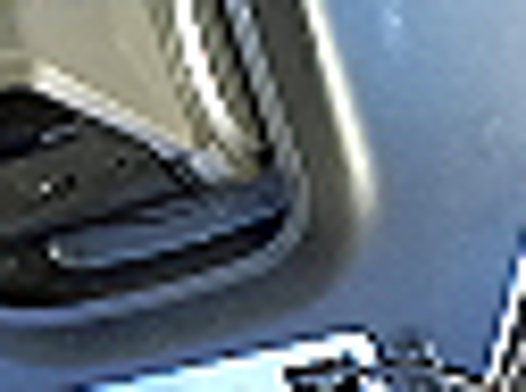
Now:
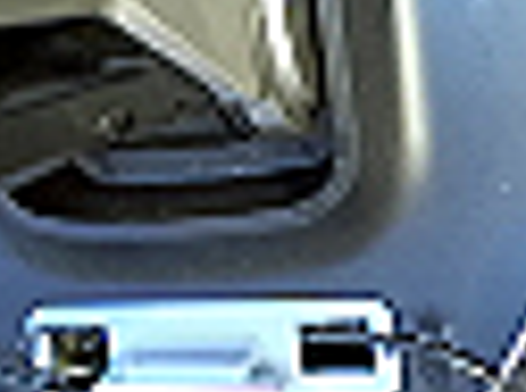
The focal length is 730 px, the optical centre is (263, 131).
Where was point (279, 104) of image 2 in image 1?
[222, 153]
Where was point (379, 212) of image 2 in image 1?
[340, 243]
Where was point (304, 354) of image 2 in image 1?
out of view
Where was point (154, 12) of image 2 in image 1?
[78, 78]
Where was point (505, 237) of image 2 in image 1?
[461, 246]
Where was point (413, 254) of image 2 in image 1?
[379, 279]
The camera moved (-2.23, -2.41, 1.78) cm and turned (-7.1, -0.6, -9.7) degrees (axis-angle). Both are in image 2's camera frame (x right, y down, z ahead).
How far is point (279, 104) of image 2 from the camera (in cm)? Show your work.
In image 1: (222, 153)
Lens distortion: small
With the camera's turn undone = (222, 153) rotated by (7.1, 0.6, 9.7) degrees = (234, 56)
Parallax in y = 56 - 104 = -48 px
Pixels from centre = 56 - 131 = -75 px
Depth = (focal length * move down - pixels from centre * move ahead) / parallax = (730 * (-2.41) - (-75) * 1.78) / (-48) = (-1759.3 - (-133.5)) / (-48) = -1625.8 / (-48) = 33.9 cm
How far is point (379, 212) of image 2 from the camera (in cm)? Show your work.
In image 1: (340, 243)
Lens distortion: small
With the camera's turn undone = (340, 243) rotated by (7.1, 0.6, 9.7) degrees = (335, 164)
Parallax in y = 164 - 212 = -48 px
Pixels from centre = 164 - 131 = 33 px
Depth = (focal length * move down - pixels from centre * move ahead) / parallax = (730 * (-2.41) - 33 * 1.78) / (-48) = (-1759.3 - 58.74) / (-48) = -1818.04 / (-48) = 37.9 cm
